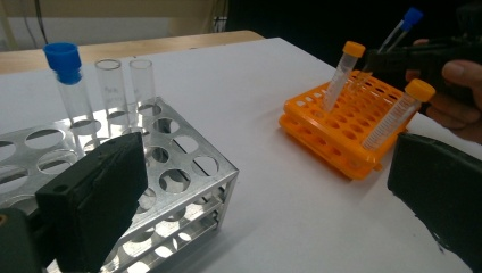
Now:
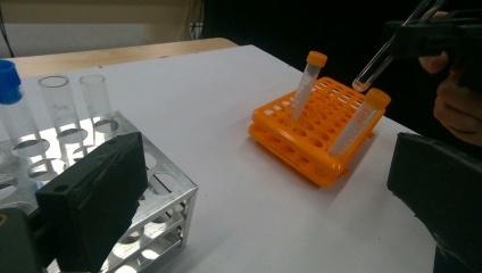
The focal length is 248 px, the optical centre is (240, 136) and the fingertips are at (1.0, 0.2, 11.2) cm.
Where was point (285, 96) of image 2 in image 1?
[318, 87]
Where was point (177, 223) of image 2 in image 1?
[214, 207]
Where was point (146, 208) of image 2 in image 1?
[191, 188]
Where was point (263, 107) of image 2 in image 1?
[295, 98]
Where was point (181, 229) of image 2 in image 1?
[217, 213]
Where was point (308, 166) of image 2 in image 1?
[340, 159]
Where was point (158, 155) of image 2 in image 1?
[199, 139]
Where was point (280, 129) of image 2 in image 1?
[312, 120]
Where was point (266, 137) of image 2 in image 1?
[297, 128]
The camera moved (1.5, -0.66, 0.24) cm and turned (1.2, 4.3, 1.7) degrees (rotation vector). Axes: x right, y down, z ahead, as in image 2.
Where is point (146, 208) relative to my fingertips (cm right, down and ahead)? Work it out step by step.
Match in image 1: (191, 188)
Lens distortion: small
With the camera's turn undone = (191, 188) rotated by (-1.2, -4.3, -1.7) degrees = (173, 196)
Parallax in x = 173 - 146 = 27 px
Pixels from centre = 173 - 240 = -67 px
Depth = (focal length · move right - pixels from centre · move ahead) / parallax = (248 · 1.5 - (-67) · 0.24) / 27 = (372 - (-16.08)) / 27 = 388.08 / 27 = 14.4 cm
Right of the camera = (x - centre x) · depth / focal length = (146 - 240) · 14.4 / 248 = -5.5 cm
Down from the camera = (y - centre y) · depth / focal length = (208 - 136) · 14.4 / 248 = 4.2 cm
Offset = (right, down, depth) - fingertips = (-5.5, 4.2, 14.4) - (1.0, 0.2, 11.2) = (-6.5, 4.0, 3.2) cm
If I closed now, would that point be between the fingertips? no
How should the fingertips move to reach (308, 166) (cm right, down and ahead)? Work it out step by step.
Match in image 1: (340, 159)
Lens distortion: small
With the camera's turn undone = (340, 159) rotated by (-1.2, -4.3, -1.7) degrees = (320, 161)
Parallax in x = 320 - 308 = 12 px
Pixels from centre = 320 - 240 = 80 px
Depth = (focal length · move right - pixels from centre · move ahead) / parallax = (248 · 1.5 - 80 · 0.24) / 12 = (372 - 19.2) / 12 = 352.8 / 12 = 29.4 cm
Right of the camera = (x - centre x) · depth / focal length = (308 - 240) · 29.4 / 248 = 8.1 cm
Down from the camera = (y - centre y) · depth / focal length = (166 - 136) · 29.4 / 248 = 3.6 cm
Offset = (right, down, depth) - fingertips = (8.1, 3.6, 29.4) - (1.0, 0.2, 11.2) = (7.1, 3.4, 18.2) cm
If I closed now, would that point be between the fingertips? no
